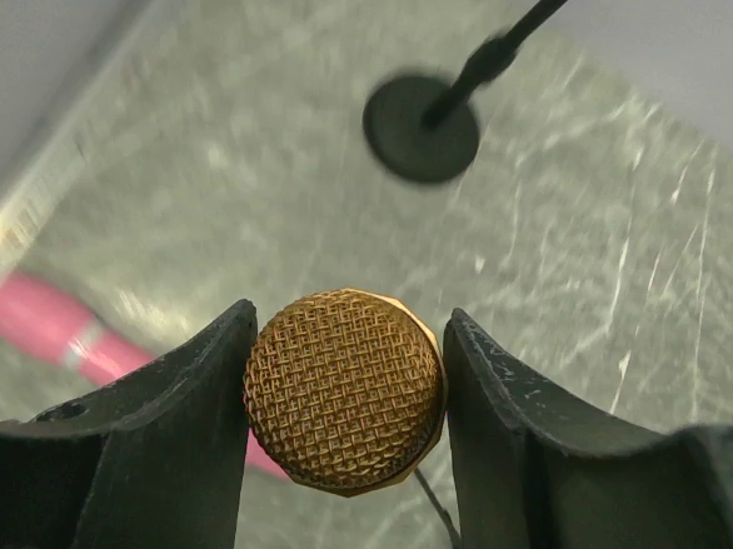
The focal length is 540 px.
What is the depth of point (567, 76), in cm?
55.6
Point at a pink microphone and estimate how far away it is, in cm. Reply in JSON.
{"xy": [31, 314], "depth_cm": 33.7}
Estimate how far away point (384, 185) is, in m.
0.472
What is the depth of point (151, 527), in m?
0.073
